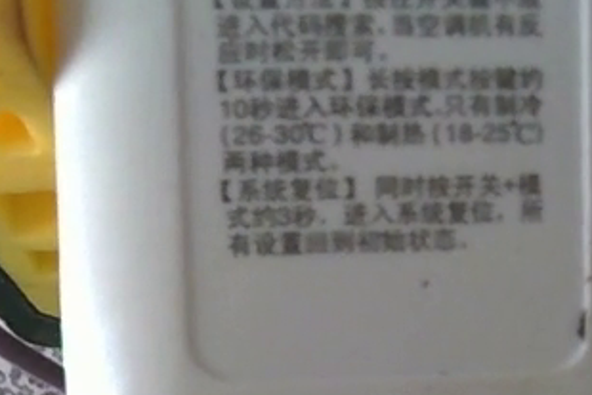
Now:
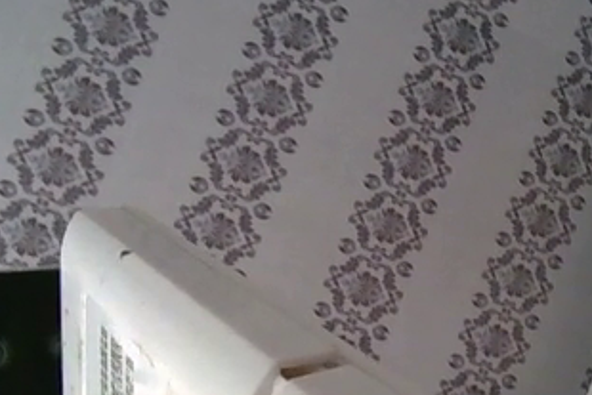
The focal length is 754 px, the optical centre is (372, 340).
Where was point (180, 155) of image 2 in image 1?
hidden
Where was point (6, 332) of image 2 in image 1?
moved
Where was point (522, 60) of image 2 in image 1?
out of view
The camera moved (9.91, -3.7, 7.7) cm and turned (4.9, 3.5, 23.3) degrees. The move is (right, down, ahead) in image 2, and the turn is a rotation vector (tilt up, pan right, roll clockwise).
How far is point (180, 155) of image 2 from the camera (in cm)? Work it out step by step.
Same point in image 1: hidden, so can't triangulate
Estimated depth: about 61.7 cm
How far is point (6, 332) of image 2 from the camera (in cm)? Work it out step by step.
Same point in image 1: it moved, so can't triangulate
Estimated depth: about 19.0 cm
